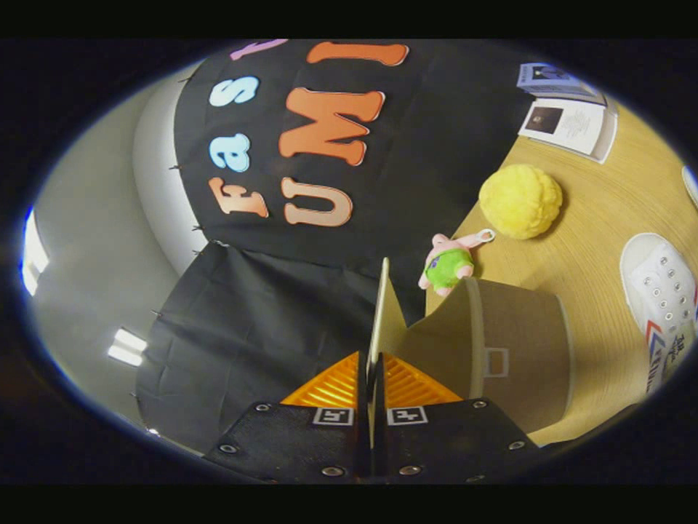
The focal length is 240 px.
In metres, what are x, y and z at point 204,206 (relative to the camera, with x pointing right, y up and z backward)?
(-0.719, 0.319, -0.997)

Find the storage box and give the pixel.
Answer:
(517,349)

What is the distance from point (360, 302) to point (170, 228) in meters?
1.296

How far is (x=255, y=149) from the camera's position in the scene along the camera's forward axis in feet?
2.438

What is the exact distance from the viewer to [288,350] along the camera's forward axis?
899mm

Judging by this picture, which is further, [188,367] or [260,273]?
[260,273]

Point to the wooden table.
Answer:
[597, 217]

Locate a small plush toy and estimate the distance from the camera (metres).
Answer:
(449, 263), 0.495 metres

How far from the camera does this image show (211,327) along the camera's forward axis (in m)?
0.870

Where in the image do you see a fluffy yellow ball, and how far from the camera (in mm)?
[521,201], 261 mm

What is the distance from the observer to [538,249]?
0.952ft

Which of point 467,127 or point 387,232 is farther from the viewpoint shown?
point 387,232

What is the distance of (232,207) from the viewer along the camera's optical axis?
3.200 feet

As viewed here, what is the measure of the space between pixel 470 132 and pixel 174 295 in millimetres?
1381

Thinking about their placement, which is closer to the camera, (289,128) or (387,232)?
(289,128)

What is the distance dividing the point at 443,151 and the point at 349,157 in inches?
12.00

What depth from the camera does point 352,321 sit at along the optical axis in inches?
41.96

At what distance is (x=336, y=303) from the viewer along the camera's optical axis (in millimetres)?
1108

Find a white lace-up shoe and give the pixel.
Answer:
(664,298)

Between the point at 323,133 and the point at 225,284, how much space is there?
85.8 cm

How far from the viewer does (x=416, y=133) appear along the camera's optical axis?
600mm

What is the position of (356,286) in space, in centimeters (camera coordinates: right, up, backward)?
(3.6, -13.6, -115.3)
